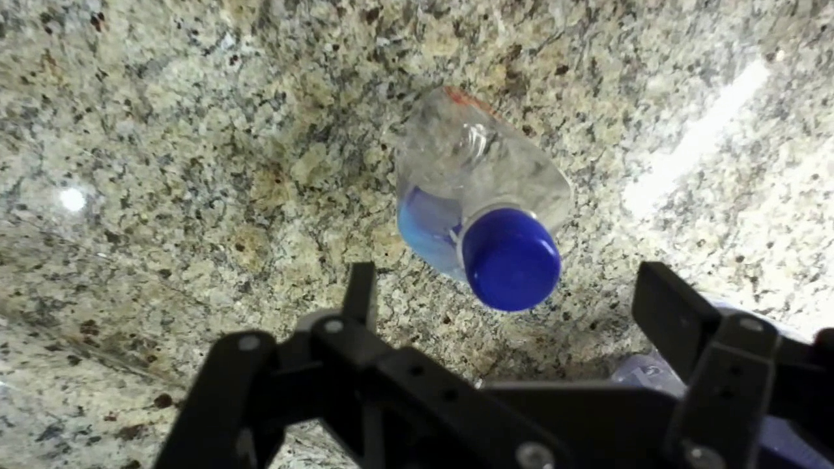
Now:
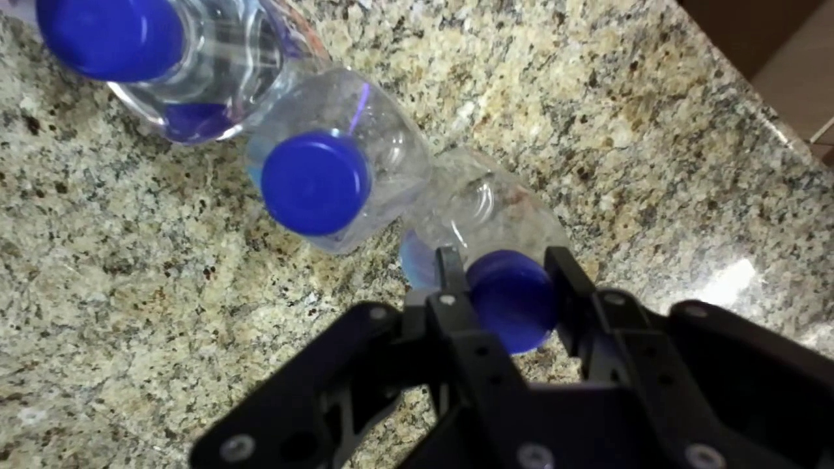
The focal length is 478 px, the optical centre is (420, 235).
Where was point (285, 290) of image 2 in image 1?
[194, 34]
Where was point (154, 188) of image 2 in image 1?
out of view
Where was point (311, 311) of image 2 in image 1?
[232, 58]
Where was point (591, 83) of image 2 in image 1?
out of view
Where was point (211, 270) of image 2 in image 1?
[98, 16]
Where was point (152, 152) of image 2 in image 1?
out of view
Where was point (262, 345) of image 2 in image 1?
[186, 112]
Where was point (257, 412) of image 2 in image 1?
on the gripper
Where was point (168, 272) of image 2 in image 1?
[48, 27]
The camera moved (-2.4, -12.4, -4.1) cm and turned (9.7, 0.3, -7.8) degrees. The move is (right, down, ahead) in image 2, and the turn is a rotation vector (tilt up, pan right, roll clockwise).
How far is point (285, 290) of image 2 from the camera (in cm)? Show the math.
In image 1: (194, 34)
Lens distortion: small
Corrected for the turn = (194, 34) rotated by (-9.7, -0.3, 7.8) degrees = (227, 96)
Shift in y = 96 - 290 = -194 px
Pixels from centre = 96 - 235 = -139 px
Depth = (focal length * move down - pixels from centre * move ahead) / shift = (478 * (-12.4) - (-139) * (-4.1)) / (-194) = (-5927.2 - 569.9) / (-194) = -6497.1 / (-194) = 33.5 cm
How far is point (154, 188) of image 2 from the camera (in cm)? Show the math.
In image 1: out of view, so can't triangulate
Depth ≈ 31.4 cm
